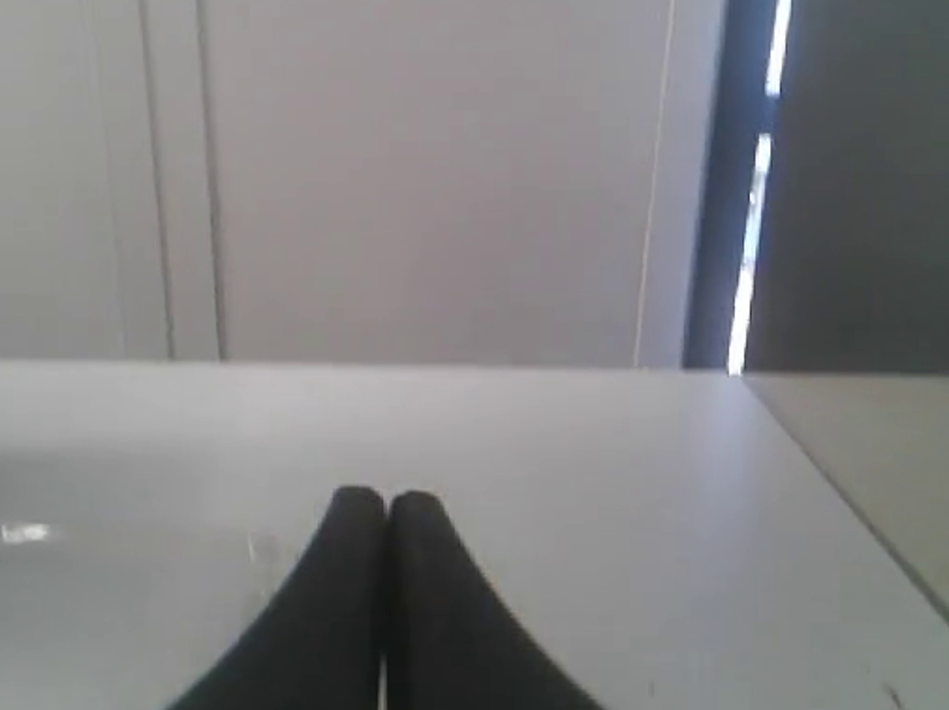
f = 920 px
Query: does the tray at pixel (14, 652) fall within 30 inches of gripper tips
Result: yes
